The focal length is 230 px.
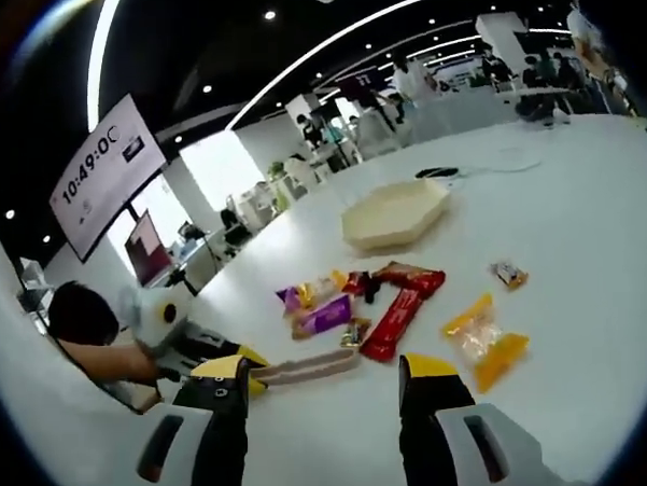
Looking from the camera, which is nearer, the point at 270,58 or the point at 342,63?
the point at 270,58

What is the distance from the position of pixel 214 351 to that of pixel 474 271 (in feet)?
1.062

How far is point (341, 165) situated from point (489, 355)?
164.63 inches

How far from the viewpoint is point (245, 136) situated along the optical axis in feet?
16.255

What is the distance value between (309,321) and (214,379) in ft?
0.650

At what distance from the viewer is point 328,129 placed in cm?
372.3

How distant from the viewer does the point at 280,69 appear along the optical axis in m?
3.681

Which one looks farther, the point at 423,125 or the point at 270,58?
the point at 270,58

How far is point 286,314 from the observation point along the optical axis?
300mm

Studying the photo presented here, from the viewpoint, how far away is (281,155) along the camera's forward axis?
544.9 cm

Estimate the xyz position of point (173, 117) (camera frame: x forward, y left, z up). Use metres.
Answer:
(3.026, 2.725, 2.314)

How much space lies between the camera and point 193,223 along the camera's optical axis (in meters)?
4.092

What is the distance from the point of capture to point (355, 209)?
473 millimetres

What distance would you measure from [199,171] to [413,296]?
5.159m

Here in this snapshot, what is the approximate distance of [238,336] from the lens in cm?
33.9

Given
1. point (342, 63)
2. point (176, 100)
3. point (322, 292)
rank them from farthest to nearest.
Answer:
point (342, 63) → point (176, 100) → point (322, 292)

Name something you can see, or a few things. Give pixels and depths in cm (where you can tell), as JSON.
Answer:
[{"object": "small wrapped candy", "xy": [508, 273], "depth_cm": 17.2}, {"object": "wall screen", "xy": [99, 178]}]

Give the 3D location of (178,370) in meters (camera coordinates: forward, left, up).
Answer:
(0.187, 0.163, -0.140)
